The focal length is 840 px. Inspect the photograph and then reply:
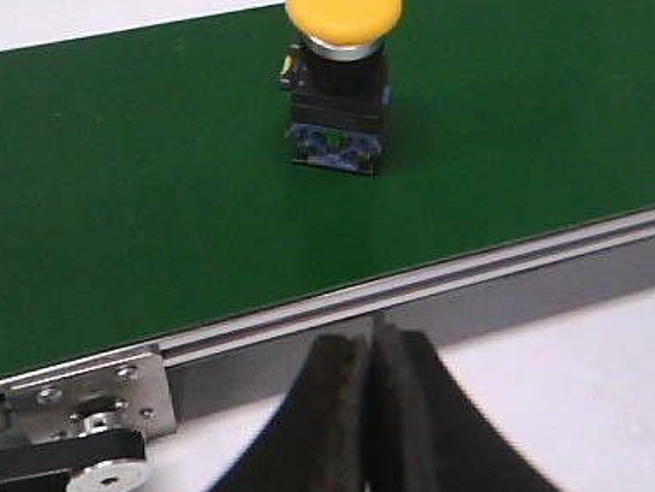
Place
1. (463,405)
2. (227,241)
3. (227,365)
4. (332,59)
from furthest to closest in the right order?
(227,365), (227,241), (332,59), (463,405)

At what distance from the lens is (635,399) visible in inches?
13.81

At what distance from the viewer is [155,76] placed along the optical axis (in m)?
0.351

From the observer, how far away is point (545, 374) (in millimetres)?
357

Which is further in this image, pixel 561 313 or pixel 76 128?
pixel 561 313

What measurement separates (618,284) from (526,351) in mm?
56

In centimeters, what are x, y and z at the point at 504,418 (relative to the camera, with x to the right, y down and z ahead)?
(7.2, 7.0, 34.6)

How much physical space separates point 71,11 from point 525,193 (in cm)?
28.7

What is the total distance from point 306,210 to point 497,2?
14.8 cm

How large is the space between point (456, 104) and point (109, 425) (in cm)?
18.2

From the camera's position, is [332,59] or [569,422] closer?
[332,59]

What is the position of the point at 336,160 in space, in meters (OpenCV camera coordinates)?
(0.003, -0.032, 0.320)

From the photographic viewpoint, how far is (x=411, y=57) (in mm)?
361

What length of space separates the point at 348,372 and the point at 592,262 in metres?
0.301

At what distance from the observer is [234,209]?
314 mm

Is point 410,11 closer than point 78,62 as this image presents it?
No

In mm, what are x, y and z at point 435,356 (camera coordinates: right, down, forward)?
(14, 15, 112)

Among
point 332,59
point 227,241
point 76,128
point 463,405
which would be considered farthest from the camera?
point 76,128

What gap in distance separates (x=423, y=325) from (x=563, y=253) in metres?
0.074

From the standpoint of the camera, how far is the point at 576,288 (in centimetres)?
37.9

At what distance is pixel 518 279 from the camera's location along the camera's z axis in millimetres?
378

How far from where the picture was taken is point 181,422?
0.342 metres

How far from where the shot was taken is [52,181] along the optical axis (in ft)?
1.050
